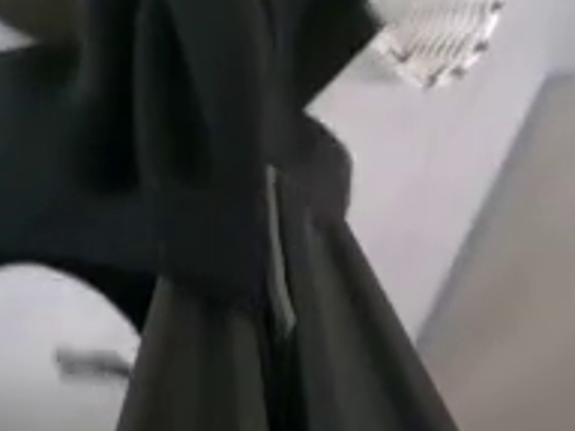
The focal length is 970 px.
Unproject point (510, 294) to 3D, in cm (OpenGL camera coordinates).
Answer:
(28.7, -10.4, -131.4)

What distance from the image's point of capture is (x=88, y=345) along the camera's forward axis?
997 mm

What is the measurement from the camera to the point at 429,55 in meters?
0.751

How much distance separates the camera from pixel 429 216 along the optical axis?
135.0cm

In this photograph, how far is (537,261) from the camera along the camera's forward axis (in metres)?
1.328

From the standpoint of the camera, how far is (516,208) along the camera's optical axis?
4.644ft

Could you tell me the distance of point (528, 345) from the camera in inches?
48.79

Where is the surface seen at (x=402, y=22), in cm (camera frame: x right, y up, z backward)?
(9.1, 15.7, -80.6)

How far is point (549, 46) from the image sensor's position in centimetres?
153.1

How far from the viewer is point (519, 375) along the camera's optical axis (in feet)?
3.986

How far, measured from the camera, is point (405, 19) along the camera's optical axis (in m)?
0.803
